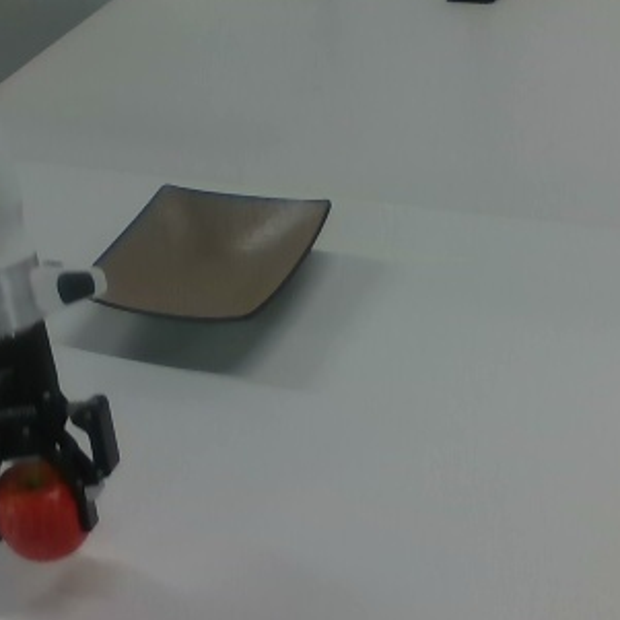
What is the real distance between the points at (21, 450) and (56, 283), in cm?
13.2
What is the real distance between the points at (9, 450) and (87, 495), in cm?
6.9
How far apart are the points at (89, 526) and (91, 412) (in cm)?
9.4
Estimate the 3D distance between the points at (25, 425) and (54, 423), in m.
0.021
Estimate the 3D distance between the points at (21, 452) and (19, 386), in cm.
6.5
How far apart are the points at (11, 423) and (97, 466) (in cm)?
7.3
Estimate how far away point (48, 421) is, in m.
0.938
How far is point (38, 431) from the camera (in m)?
0.937
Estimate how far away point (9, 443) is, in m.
0.950
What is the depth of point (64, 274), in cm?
93.2
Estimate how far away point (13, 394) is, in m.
0.914
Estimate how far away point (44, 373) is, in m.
0.929
